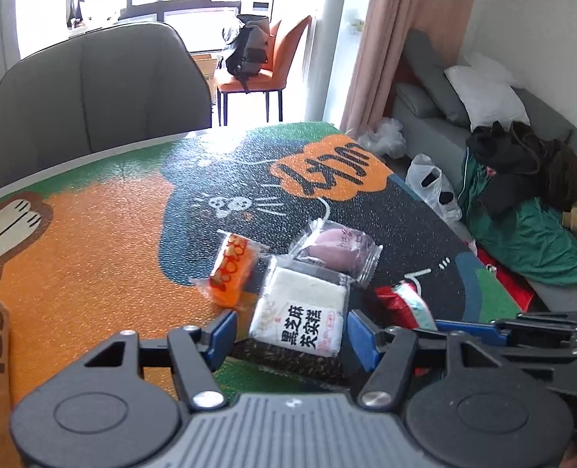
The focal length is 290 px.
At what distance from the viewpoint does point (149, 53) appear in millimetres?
399

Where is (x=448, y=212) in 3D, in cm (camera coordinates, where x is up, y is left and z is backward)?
(12.4, -84.2, -136.1)

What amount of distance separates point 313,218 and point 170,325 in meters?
0.152

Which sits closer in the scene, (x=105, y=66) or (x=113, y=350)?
(x=113, y=350)

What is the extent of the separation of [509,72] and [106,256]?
2.253 meters

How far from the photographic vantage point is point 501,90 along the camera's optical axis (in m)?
1.246

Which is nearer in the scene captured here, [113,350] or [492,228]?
[113,350]

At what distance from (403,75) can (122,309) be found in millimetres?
1977

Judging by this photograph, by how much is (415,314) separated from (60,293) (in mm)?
262

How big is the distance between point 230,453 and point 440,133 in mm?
1728

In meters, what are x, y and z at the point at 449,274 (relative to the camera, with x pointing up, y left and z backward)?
(-0.035, -0.145, -0.230)

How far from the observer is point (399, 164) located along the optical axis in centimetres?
172.9

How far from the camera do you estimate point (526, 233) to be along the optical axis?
3.427ft

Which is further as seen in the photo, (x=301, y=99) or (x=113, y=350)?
(x=301, y=99)

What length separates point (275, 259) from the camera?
19.7 centimetres

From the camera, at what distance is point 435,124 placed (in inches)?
58.40

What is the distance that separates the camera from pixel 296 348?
0.144 meters

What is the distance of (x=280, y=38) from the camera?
146.5 centimetres

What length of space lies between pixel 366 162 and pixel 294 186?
11.5 centimetres

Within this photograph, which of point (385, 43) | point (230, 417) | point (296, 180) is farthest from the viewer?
point (385, 43)

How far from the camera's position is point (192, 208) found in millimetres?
252

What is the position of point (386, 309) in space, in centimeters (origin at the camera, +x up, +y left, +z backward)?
(-5.4, -7.1, -19.8)

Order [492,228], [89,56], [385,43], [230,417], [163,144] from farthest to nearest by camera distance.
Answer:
[385,43]
[492,228]
[89,56]
[163,144]
[230,417]
